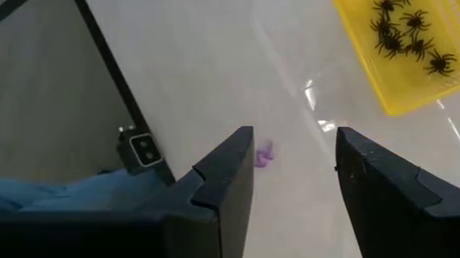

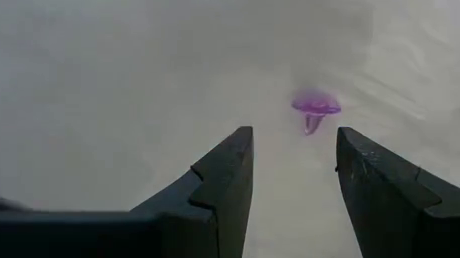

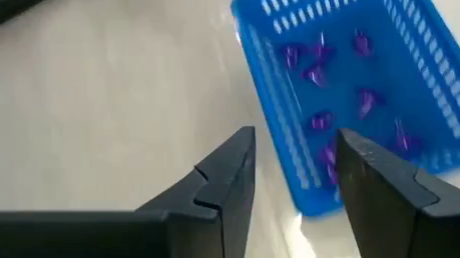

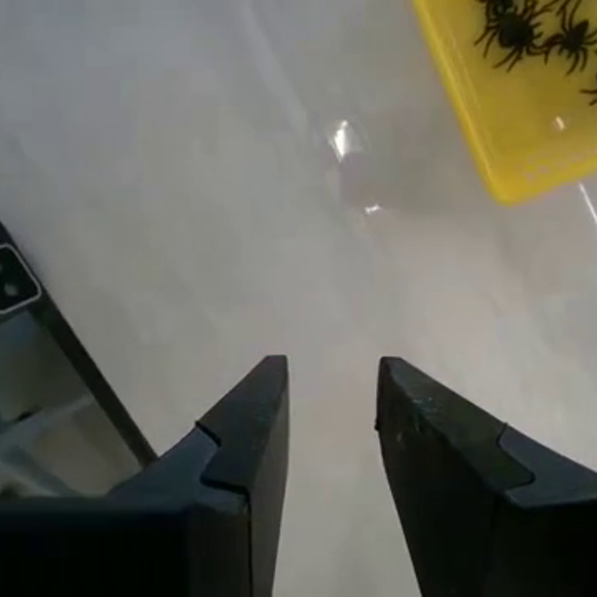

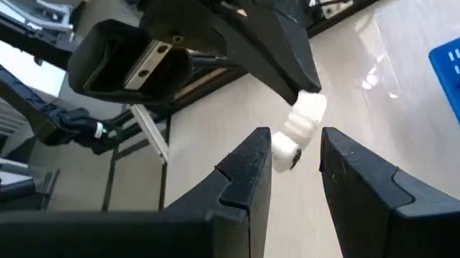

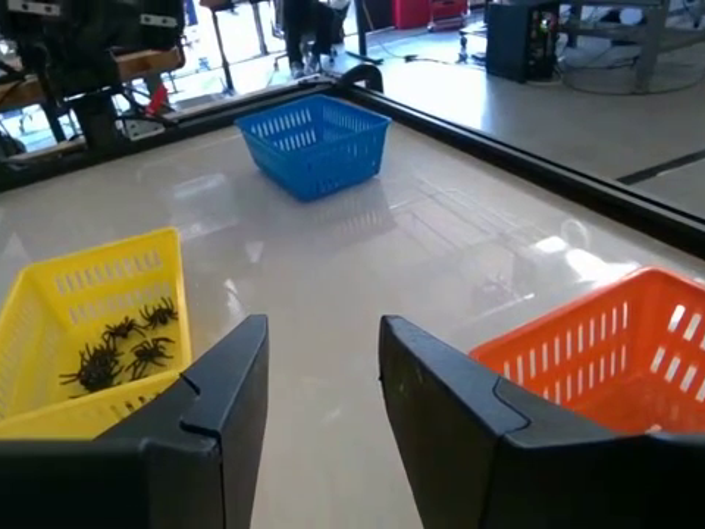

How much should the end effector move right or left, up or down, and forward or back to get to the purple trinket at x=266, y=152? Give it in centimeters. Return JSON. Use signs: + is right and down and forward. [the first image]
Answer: {"right_cm": -1.9, "down_cm": 16.7, "forward_cm": 26.8}
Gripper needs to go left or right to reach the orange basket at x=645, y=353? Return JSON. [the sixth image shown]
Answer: {"value": "right"}
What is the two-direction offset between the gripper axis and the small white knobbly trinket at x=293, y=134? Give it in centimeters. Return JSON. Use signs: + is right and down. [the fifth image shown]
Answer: {"right_cm": -0.3, "down_cm": -0.2}
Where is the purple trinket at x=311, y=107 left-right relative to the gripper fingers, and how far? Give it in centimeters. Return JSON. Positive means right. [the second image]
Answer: {"right_cm": 0.9}
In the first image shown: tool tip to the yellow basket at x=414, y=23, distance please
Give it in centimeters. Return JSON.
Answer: {"value_cm": 31.9}
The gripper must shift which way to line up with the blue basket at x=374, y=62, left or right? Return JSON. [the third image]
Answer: {"value": "right"}
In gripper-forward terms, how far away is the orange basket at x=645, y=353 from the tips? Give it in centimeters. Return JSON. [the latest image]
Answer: {"value_cm": 10.7}
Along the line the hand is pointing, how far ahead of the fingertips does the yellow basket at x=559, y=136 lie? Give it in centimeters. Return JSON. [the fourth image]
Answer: {"value_cm": 19.4}
